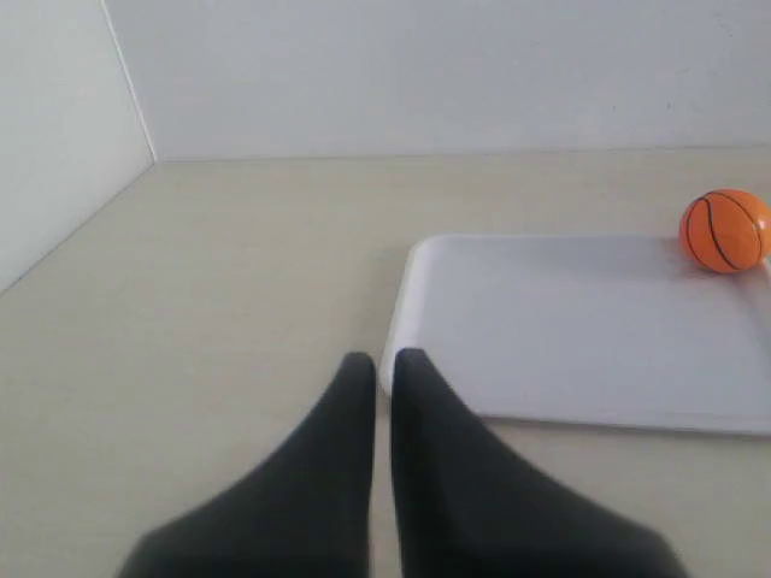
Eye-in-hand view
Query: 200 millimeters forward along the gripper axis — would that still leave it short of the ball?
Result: Yes
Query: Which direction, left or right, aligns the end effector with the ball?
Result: right
